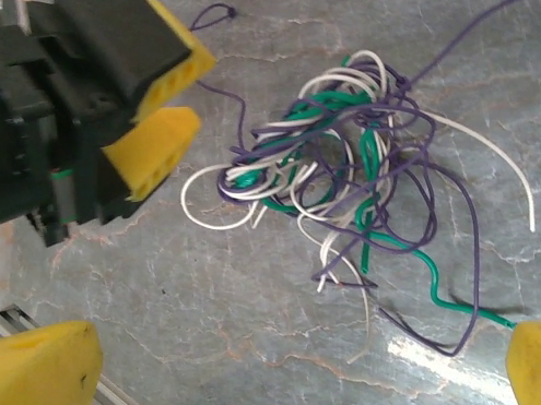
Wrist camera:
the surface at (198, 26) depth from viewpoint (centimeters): 30.2
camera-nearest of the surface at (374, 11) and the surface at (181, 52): surface at (181, 52)
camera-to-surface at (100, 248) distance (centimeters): 39.4
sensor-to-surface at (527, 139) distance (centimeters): 17.6
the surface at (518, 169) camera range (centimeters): 17.9
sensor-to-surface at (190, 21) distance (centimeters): 30.6
